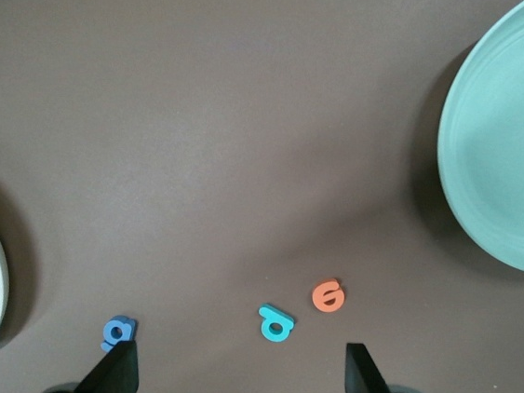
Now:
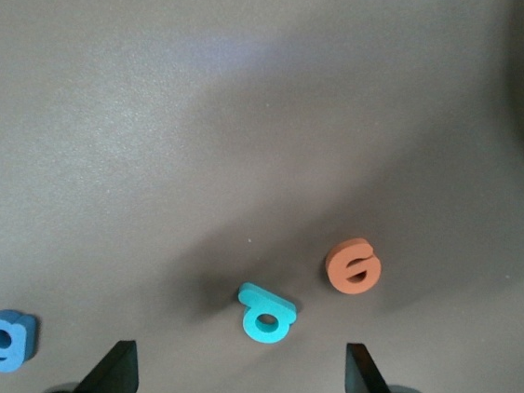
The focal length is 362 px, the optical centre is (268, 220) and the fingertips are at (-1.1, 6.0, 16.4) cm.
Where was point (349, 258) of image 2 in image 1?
[325, 290]
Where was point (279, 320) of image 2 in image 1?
[283, 327]
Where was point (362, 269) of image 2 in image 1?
[333, 297]
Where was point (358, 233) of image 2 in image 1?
[330, 275]
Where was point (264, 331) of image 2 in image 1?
[274, 333]
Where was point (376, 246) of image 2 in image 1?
[341, 283]
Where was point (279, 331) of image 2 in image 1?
[283, 334]
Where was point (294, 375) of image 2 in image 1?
[293, 364]
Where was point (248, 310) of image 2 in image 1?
[264, 320]
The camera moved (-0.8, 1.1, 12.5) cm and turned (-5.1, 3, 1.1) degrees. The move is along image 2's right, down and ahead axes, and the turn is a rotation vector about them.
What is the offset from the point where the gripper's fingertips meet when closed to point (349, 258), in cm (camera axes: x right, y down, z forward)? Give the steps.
Match in image 1: (325, 290)
Lens distortion: small
With the camera's turn undone = (325, 290) rotated by (5.1, -3, -1.1) degrees = (306, 256)
Shift in x = 306 − 349 = -43 px
Pixels from centre = 306 − 268 = 38 px
Depth = (focal length × move right − pixels from centre × move ahead) ÷ shift = (362 × (-0.8) − 38 × 12.5) ÷ (-43) = (-289.6 − 475) ÷ (-43) = -764.6 ÷ (-43) = 17.8 cm
Right of the camera = (x − centre x) × depth ÷ focal length = (349 − 268) × 17.8 ÷ 362 = 4.0 cm
Down from the camera = (y − centre y) × depth ÷ focal length = (258 − 220) × 17.8 ÷ 362 = 1.9 cm
Offset = (right, down, depth) − fingertips = (4.0, 1.9, 17.8) − (-1.1, 6.0, 16.4) = (5.1, -4.1, 1.4) cm
Between the fingers? no
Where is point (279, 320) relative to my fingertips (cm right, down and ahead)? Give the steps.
Match in image 1: (283, 327)
Lens distortion: small
With the camera's turn undone = (283, 327) rotated by (5.1, -3, -1.1) degrees = (266, 293)
Shift in y = 293 − 320 = -27 px
Pixels from centre = 293 − 220 = 73 px
Depth = (focal length × move down − pixels from centre × move ahead) ÷ shift = (362 × 1.1 − 73 × 12.5) ÷ (-27) = (398.2 − 912.5) ÷ (-27) = -514.3 ÷ (-27) = 19.0 cm
Right of the camera = (x − centre x) × depth ÷ focal length = (279 − 268) × 19.0 ÷ 362 = 0.6 cm
Down from the camera = (y − centre y) × depth ÷ focal length = (320 − 220) × 19.0 ÷ 362 = 5.2 cm
Offset = (right, down, depth) − fingertips = (0.6, 5.2, 19.0) − (-1.1, 6.0, 16.4) = (1.7, -0.8, 2.6) cm
Between the fingers? no
